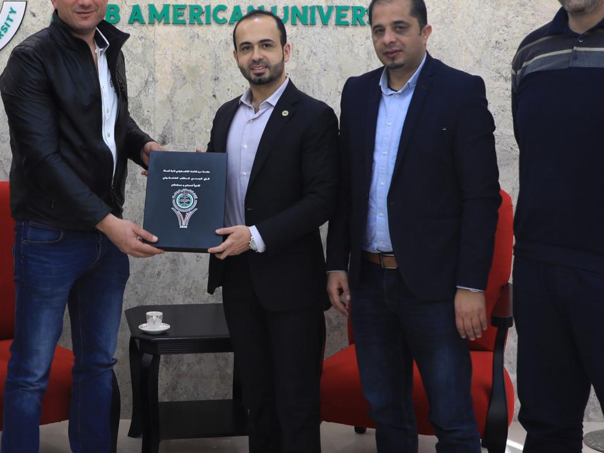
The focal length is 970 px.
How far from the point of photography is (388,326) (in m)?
3.18

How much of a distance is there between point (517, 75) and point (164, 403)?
2246 mm

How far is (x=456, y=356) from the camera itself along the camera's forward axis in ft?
10.0

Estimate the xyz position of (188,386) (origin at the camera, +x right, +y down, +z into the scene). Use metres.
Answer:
(-0.56, 0.80, 4.76)

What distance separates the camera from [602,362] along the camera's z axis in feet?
8.94

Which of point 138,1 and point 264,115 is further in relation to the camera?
point 138,1

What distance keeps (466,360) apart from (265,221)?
78 cm

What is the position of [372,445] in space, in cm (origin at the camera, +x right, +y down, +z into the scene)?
(32, 100, 439)

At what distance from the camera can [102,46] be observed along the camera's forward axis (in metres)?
3.37

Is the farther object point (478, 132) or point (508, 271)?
point (508, 271)

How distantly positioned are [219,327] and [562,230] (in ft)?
5.66

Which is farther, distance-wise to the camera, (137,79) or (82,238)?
(137,79)

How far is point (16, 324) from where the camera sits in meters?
3.31

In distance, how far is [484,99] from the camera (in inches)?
120

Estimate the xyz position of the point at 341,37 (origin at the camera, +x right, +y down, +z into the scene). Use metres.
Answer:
(0.18, -0.89, 4.59)

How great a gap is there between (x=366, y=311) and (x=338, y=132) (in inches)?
23.8

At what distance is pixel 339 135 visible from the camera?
128 inches

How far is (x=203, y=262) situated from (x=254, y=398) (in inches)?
53.5

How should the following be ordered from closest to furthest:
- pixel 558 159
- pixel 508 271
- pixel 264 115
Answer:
pixel 558 159
pixel 264 115
pixel 508 271

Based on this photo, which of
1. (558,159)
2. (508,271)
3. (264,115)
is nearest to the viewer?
(558,159)

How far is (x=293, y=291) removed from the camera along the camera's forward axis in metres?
3.17

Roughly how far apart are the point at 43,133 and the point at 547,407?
1.83 meters

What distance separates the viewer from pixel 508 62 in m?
4.65
